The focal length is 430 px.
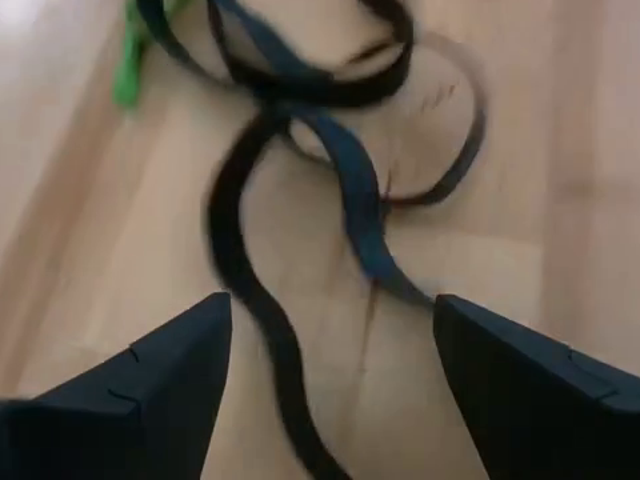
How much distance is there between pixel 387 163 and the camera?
14.3cm

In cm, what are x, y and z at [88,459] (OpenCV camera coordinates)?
(-2.4, 2.3, 4.3)

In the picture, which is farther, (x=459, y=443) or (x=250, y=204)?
(x=250, y=204)

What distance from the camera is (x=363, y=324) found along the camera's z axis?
12.5cm

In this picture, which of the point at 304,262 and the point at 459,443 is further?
the point at 304,262

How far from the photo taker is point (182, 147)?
0.515ft

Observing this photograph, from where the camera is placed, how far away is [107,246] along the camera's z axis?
0.479 feet

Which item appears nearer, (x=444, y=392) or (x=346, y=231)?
(x=444, y=392)

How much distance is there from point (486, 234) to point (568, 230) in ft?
0.075

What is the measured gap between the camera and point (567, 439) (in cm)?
6.3

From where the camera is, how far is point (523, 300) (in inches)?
4.82

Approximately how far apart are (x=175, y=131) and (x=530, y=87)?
0.125m

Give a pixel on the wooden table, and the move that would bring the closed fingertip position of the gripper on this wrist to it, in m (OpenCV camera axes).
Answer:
(618,159), offset (0.085, -0.044, 0.024)

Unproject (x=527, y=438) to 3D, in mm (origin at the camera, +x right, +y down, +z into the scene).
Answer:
(34, 32, 71)

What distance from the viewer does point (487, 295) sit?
12.4 centimetres

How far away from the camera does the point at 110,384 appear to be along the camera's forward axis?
0.198 feet

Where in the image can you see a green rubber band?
(132, 67)

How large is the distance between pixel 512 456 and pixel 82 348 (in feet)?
0.407

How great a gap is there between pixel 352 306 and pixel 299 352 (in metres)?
0.021
